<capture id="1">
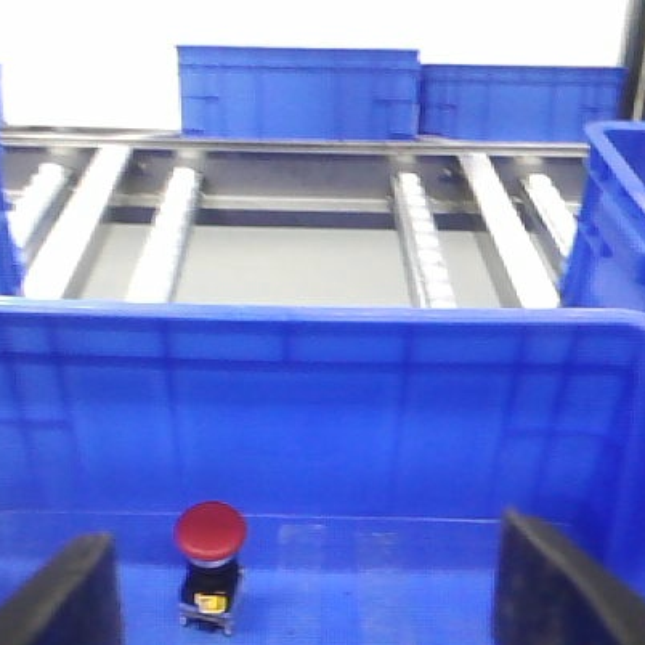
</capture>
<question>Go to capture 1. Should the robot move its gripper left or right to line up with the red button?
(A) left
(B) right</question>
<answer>A</answer>
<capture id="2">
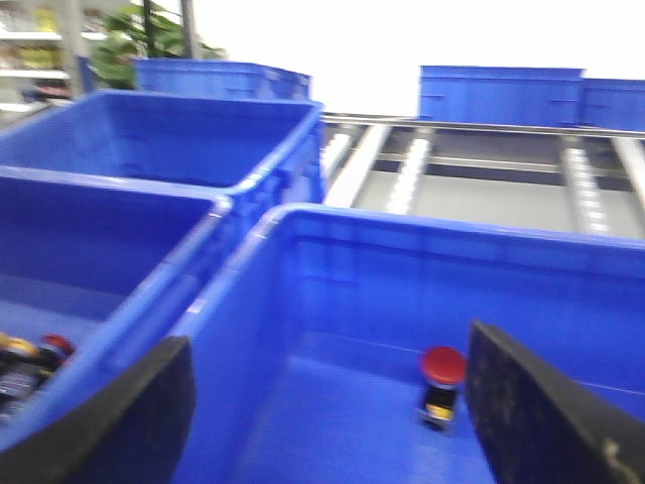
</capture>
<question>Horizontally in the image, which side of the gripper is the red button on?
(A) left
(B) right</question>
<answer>B</answer>
